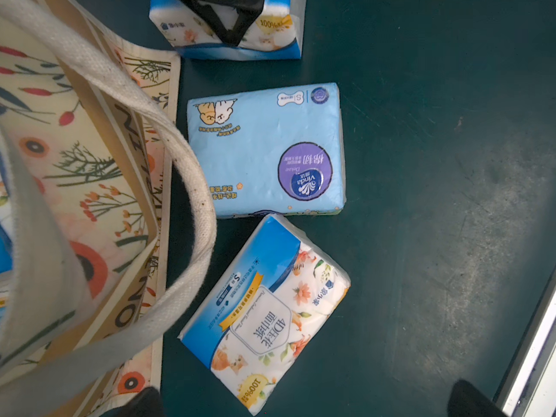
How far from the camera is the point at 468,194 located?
26.2cm

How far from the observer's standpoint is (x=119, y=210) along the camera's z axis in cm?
19.0

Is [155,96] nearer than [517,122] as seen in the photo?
No

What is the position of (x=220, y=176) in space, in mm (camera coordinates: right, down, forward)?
(-49, -25, 259)

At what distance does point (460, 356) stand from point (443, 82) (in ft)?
0.815

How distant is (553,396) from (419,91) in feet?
0.962

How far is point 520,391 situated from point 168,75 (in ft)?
1.507

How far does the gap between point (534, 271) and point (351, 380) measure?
199 mm

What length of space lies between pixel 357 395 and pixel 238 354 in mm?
136

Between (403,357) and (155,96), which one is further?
(155,96)

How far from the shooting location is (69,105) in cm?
17.4

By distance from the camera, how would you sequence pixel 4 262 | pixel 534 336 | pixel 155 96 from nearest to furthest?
pixel 4 262 → pixel 534 336 → pixel 155 96

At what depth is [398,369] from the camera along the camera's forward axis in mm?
266

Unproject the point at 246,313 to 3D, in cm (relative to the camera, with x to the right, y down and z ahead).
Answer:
(-2.4, 7.7, 22.6)

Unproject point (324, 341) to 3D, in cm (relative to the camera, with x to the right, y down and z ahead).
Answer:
(4.8, 12.6, 28.3)

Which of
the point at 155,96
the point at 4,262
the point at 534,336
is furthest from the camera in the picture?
the point at 155,96

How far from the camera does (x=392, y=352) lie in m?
0.269

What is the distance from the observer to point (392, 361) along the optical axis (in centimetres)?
26.8

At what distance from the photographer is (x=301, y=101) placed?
0.248m

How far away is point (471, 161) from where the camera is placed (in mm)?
263

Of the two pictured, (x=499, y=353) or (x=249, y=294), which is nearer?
(x=249, y=294)

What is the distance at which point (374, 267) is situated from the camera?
10.93 inches

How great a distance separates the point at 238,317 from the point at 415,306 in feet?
0.554
